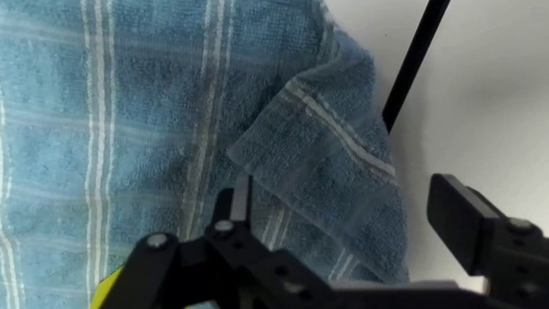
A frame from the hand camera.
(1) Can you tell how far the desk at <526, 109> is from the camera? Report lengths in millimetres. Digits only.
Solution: 232
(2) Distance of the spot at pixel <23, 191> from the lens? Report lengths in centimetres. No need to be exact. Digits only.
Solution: 25
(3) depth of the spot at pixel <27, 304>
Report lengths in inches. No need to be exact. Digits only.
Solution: 12
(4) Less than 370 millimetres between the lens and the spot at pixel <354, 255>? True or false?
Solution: true
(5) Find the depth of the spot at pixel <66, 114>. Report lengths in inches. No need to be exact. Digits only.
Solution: 9
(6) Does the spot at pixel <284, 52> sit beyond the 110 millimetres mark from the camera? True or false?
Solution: true
